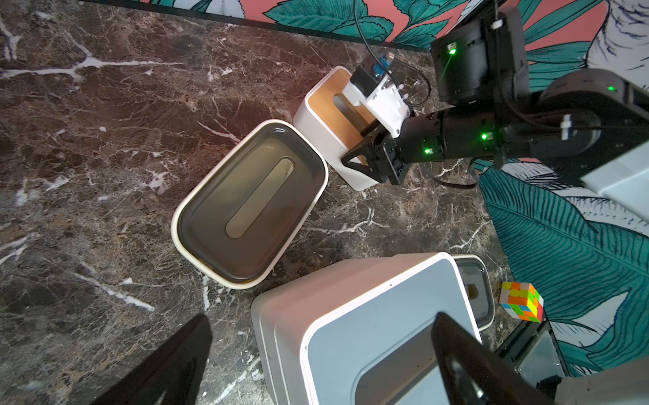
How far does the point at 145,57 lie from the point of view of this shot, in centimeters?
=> It's roughly 31.4 centimeters from the lens.
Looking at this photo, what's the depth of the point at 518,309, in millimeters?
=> Roughly 513 millimeters.
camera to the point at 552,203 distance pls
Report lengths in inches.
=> Roughly 22.0 inches from the viewpoint.
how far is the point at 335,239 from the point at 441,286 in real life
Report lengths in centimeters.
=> Estimated: 18.9 centimeters.
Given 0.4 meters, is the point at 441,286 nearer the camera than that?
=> yes
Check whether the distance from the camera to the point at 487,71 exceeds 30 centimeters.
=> no
